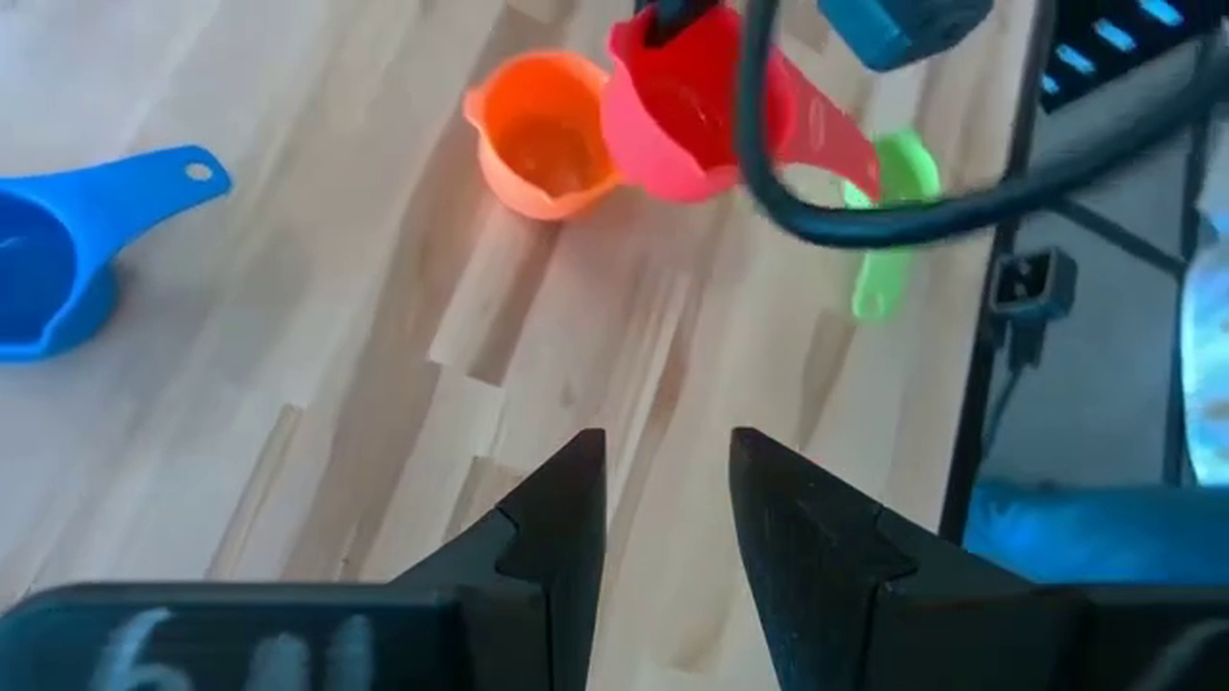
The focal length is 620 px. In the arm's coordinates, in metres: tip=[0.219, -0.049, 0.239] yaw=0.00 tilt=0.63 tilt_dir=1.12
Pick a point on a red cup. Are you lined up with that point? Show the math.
Red cup: at (667, 96)
Where the gripper would land if lowered vertically: (500, 478)
Gap right in the picture ≈ 0.051 m
Gap up in the picture ≈ 0.162 m
Picture right, in the arm's axes = (cos(yaw), sin(yaw)) = (cos(0.00), sin(0.00)) = (1.000, 0.000)
Picture up, in the arm's axes = (-sin(yaw), cos(yaw)) = (0.000, 1.000)
Move = gap right × picture right + gap up × picture up = 0.051 × (1.000, 0.000) + 0.162 × (0.000, 1.000) = (0.051, 0.162) m
New position = tip + move = (0.219, -0.049) + (0.051, 0.162) = (0.270, 0.113) m
Length of the move = √(0.051² + 0.162²) = 0.170 m
Lined up (within 0.02 m)? 0.170 ≥ 0.02, so no
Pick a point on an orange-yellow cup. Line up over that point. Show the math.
Orange-yellow cup: at (534, 106)
Where the gripper would land if lowered vertically: (500, 478)
Gap right in the picture ≈ 0.009 m
Gap up in the picture ≈ 0.218 m
Picture right, in the arm's axes = (cos(yaw), sin(yaw)) = (cos(0.00), sin(0.00)) = (1.000, 0.000)
Picture up, in the arm's axes = (-sin(yaw), cos(yaw)) = (0.000, 1.000)
Move = gap right × picture right + gap up × picture up = 0.009 × (1.000, 0.000) + 0.218 × (0.000, 1.000) = (0.009, 0.218) m
New position = tip + move = (0.219, -0.049) + (0.009, 0.218) = (0.228, 0.169) m
Length of the move = √(0.009² + 0.218²) = 0.218 m
Already lined up (within 0.02 m)? 0.218 ≥ 0.02, so no
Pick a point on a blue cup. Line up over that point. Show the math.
Blue cup: at (79, 212)
Where the gripper would land if lowered vertically: (500, 478)
Gap right in the picture ≈ -0.189 m
Gap up in the picture ≈ 0.110 m
Picture right, in the arm's axes = (cos(yaw), sin(yaw)) = (cos(0.00), sin(0.00)) = (1.000, 0.000)
Picture up, in the arm's axes = (-sin(yaw), cos(yaw)) = (0.000, 1.000)
Move = gap right × picture right + gap up × picture up = -0.189 × (1.000, 0.000) + 0.110 × (0.000, 1.000) = (-0.189, 0.110) m
New position = tip + move = (0.219, -0.049) + (-0.189, 0.110) = (0.030, 0.061) m
Length of the move = √((-0.189)² + 0.110²) = 0.219 m
Already lined up (within 0.02 m)? 0.219 ≥ 0.02, so no
